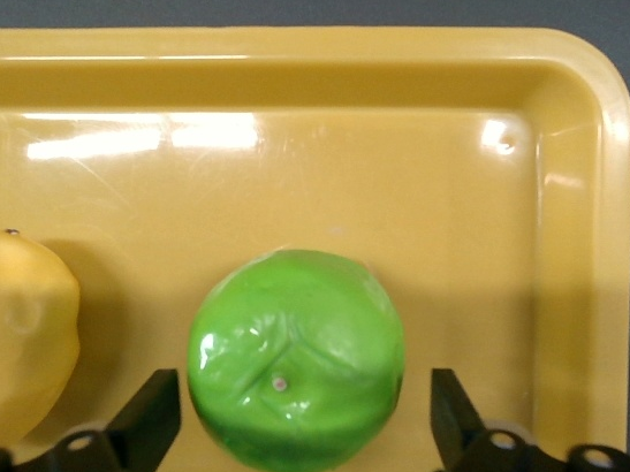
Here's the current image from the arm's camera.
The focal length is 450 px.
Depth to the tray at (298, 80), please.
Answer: About 18.0 centimetres
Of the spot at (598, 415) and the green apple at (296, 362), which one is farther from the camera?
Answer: The spot at (598, 415)
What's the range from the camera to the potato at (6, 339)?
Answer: About 15.2 centimetres
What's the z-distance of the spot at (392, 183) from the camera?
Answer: About 19.7 centimetres
